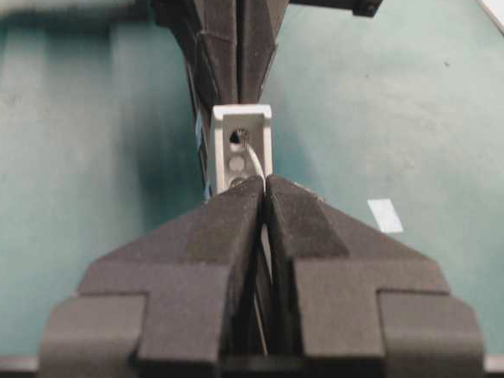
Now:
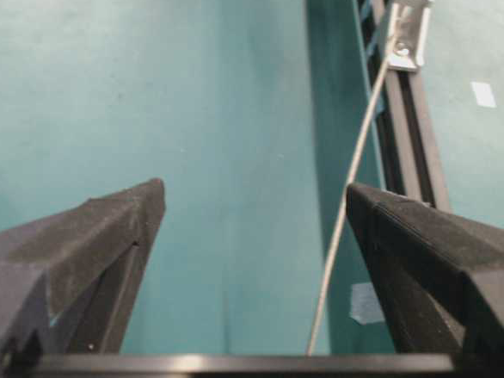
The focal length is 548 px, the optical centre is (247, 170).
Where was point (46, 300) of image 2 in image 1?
on the gripper
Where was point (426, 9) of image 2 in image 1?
[265, 130]
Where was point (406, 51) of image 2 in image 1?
hidden
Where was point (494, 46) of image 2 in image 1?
[389, 144]
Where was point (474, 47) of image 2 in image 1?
[364, 151]
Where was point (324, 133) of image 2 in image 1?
hidden
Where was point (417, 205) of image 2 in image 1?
on the gripper
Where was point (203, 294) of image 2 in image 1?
out of view
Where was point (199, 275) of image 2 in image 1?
out of view
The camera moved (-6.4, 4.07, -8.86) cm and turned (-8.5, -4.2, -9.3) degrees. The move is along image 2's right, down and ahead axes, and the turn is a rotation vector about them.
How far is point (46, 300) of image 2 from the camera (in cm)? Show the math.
Match in image 1: it moves with the camera, so can't triangulate
Depth ≈ 10.1 cm
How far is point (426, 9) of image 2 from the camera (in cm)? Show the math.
Match in image 1: (265, 130)
Lens distortion: small
With the camera's turn undone = (265, 130) rotated by (8.5, 4.2, 9.3) degrees = (319, 54)
Parallax in x = 319 − 426 = -107 px
Pixels from centre = 319 − 247 = 72 px
Depth = (focal length × move right − pixels from centre × move ahead) / parallax = (548 × (-6.4) − 72 × (-8.86)) / (-107) = (-3507.2 − (-637.92)) / (-107) = -2869.28 / (-107) = 26.8 cm
